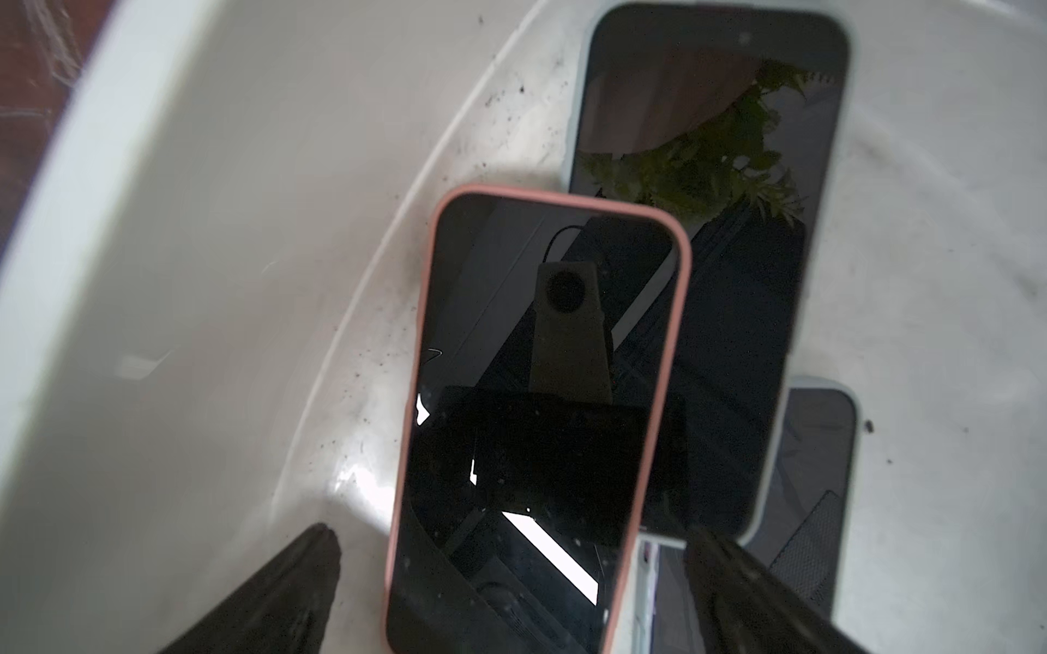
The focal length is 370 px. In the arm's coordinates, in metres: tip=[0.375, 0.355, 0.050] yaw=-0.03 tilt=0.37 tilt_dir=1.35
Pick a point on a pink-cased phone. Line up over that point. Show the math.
Pink-cased phone: pixel (538, 423)
Going straight down, the gripper lands at: (510, 502)
Gap right in the picture ≈ 0.008 m
Gap up in the picture ≈ 0.023 m
Picture right, in the arm's axes = (cos(yaw), sin(yaw)) = (cos(-0.03), sin(-0.03)) = (1.000, -0.030)
Picture up, in the arm's axes = (-sin(yaw), cos(yaw)) = (0.030, 1.000)
Move = gap right × picture right + gap up × picture up = 0.008 × (1.000, -0.030) + 0.023 × (0.030, 1.000) = (0.009, 0.023) m
Target = tip + move = (0.375, 0.355) + (0.009, 0.023) = (0.384, 0.378) m
Distance to move = √(0.009² + 0.023²) = 0.025 m
Already lined up (within 0.02 m)? 0.025 ≥ 0.02, so no
